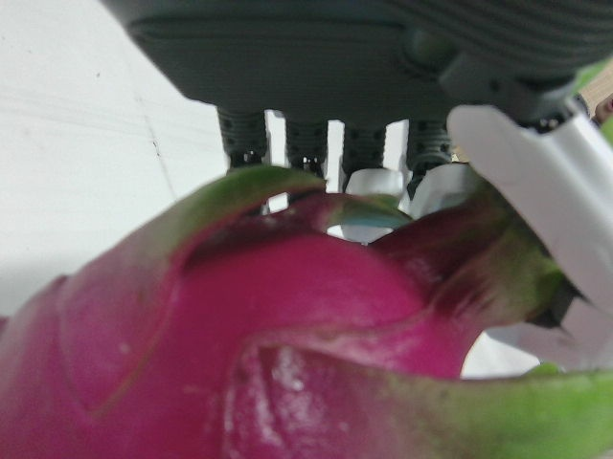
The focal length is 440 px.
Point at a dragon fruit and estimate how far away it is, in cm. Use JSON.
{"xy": [235, 334], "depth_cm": 7.3}
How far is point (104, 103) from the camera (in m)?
0.478
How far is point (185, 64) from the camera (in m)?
0.088
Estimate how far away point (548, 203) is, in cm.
7.6
